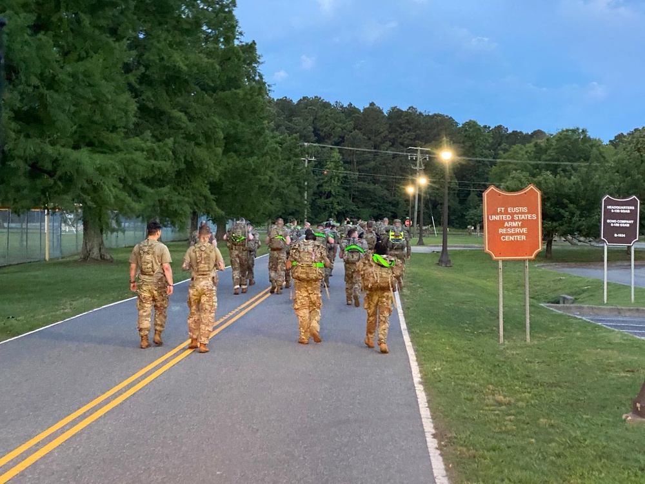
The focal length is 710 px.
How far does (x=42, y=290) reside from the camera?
20.6 m

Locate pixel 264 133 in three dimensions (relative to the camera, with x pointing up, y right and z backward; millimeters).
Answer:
(7521, -3995, -48844)

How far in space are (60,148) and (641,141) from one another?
4523 centimetres

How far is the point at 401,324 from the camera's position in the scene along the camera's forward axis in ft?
46.3

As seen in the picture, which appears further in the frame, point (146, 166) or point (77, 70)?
point (146, 166)

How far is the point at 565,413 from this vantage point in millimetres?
7453

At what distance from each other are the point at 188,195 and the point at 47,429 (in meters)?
26.8

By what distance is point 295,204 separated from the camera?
7194cm

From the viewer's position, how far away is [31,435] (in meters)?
6.37

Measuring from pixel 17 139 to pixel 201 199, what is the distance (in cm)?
1680

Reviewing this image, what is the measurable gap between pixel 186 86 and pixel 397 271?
22.4 m

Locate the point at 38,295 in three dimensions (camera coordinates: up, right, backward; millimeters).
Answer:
(-1451, -7748, -19250)

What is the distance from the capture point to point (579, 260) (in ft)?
141

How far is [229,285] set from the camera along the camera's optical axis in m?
21.0

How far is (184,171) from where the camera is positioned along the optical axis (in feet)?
107

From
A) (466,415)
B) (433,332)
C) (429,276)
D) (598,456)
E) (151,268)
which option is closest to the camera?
(598,456)

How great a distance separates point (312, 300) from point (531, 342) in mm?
4076

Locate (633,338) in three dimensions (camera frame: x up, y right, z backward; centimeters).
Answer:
(-181, 583, -1322)

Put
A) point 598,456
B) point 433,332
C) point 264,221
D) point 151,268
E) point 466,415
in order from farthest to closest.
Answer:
point 264,221 → point 433,332 → point 151,268 → point 466,415 → point 598,456

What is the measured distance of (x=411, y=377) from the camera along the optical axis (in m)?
9.05

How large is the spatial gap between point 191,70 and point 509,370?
22.7 metres

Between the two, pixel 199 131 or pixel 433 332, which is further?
pixel 199 131

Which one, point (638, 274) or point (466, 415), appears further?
point (638, 274)
